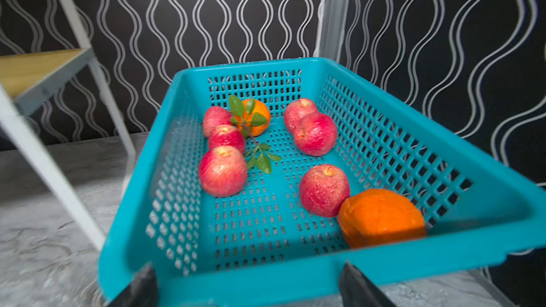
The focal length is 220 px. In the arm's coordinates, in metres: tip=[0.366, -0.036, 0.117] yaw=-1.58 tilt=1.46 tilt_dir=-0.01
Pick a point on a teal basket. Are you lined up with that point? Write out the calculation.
Teal basket: at (252, 279)
Going straight down, the gripper lands at: (247, 294)
Error right in the picture ≈ 0.002 m
Error up in the picture ≈ 0.006 m
Picture right, in the arm's axes = (cos(yaw), sin(yaw)) = (cos(-1.58), sin(-1.58)) = (-0.009, -1.000)
Picture up, in the arm's axes = (-sin(yaw), cos(yaw)) = (1.000, -0.009)
Move = error right × picture right + error up × picture up = 0.002 × (-0.009, -1.000) + 0.006 × (1.000, -0.009) = (0.006, -0.002) m
Goal = tip + move = (0.366, -0.036) + (0.006, -0.002) = (0.372, -0.038) m
Length of the move = √(0.006² + (-0.002)²) = 0.006 m
Lined up (within 0.02 m)? 0.006 < 0.02, so yes
